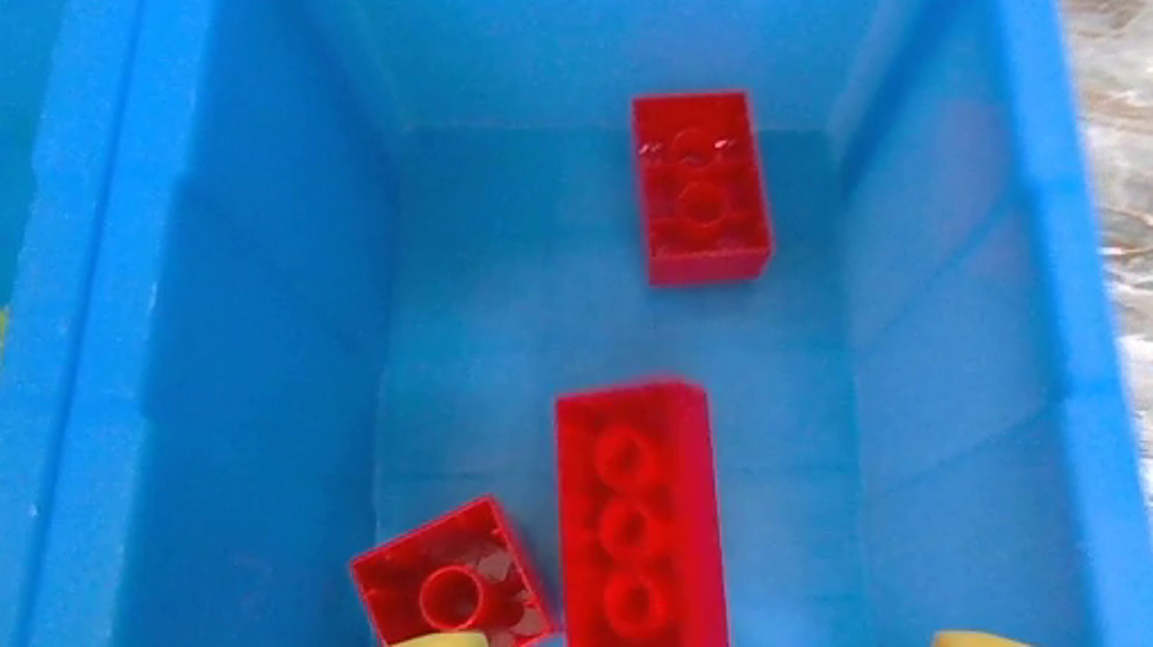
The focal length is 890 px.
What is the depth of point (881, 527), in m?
0.22
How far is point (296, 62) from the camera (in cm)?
17.8
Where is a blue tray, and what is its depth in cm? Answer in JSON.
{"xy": [371, 250], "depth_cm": 22.5}
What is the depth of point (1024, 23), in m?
0.15
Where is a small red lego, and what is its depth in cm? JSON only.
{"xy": [697, 164], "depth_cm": 24.2}
